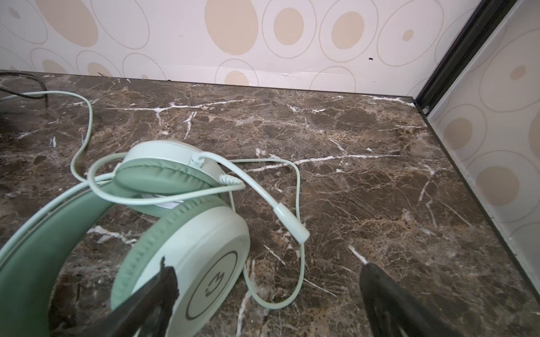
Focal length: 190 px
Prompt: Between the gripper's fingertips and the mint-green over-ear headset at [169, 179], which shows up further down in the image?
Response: In the image, the gripper's fingertips appear further down.

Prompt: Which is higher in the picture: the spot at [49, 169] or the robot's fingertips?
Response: The spot at [49, 169] is higher in the picture.

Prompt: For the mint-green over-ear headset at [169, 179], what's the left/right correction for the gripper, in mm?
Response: It comes to 78 mm to the left.

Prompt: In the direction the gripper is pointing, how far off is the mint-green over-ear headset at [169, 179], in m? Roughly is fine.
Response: 0.07 m or so.

